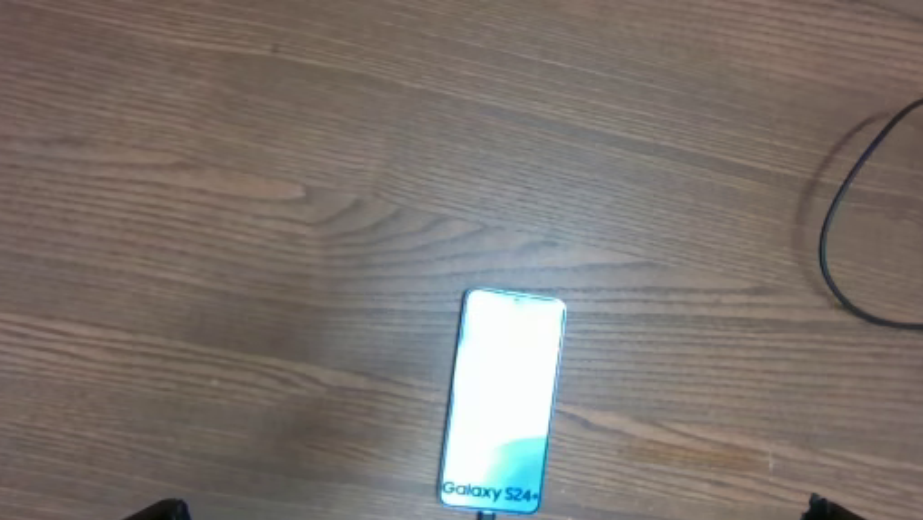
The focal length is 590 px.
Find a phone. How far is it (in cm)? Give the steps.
Pixel: (505, 377)
Edges: (486, 509), (517, 294)
Apparent size = √((517 - 486)² + (509 - 294)²) = 217 px
Real size ≈ 15.6 cm
Distance = focal length · real size / apparent size = 590 · 15.6 / 217 = 42.4 cm
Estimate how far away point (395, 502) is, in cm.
42.0
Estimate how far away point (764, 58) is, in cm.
47.6
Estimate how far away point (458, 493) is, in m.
0.419
